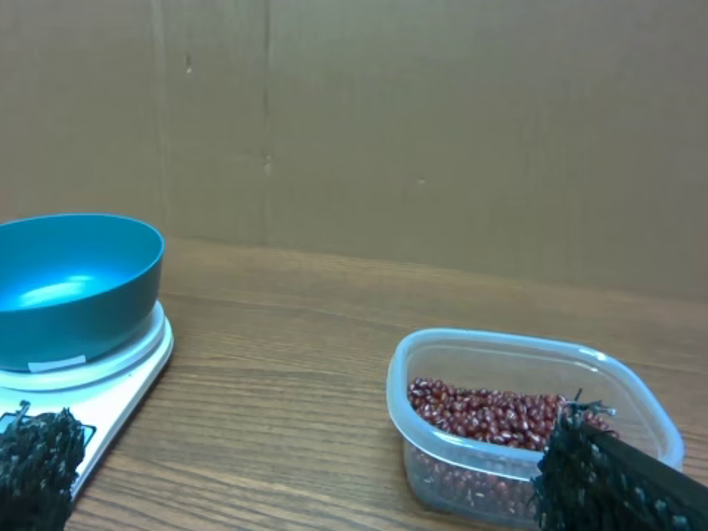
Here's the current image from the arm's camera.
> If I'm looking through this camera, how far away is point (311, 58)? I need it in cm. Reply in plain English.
Point (311, 58) appears at a camera distance of 55.4 centimetres.
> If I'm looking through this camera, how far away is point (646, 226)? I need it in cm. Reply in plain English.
Point (646, 226) appears at a camera distance of 58.6 centimetres.
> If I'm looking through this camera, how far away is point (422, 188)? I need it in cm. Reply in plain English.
Point (422, 188) appears at a camera distance of 59.7 centimetres.
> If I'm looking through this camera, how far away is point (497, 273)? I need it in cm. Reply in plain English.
Point (497, 273) appears at a camera distance of 62.8 centimetres.
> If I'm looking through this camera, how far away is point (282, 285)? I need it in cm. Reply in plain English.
Point (282, 285) appears at a camera distance of 54.8 centimetres.
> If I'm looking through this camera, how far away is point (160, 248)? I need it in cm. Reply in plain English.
Point (160, 248) appears at a camera distance of 36.6 centimetres.
